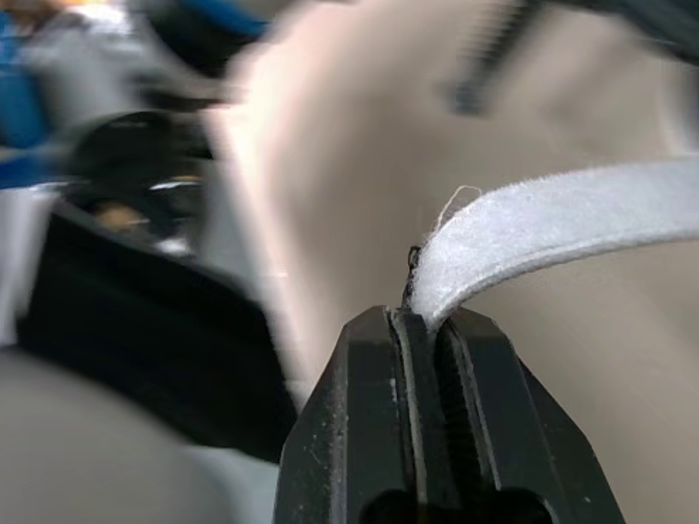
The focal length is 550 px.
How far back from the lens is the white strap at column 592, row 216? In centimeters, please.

around 7.4 cm

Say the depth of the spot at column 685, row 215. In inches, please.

around 2.9 in

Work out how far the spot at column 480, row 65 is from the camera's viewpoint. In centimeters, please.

around 15.5 cm

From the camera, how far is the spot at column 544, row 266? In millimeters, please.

around 74 mm

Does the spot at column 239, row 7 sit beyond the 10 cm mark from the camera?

yes

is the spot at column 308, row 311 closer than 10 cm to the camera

no

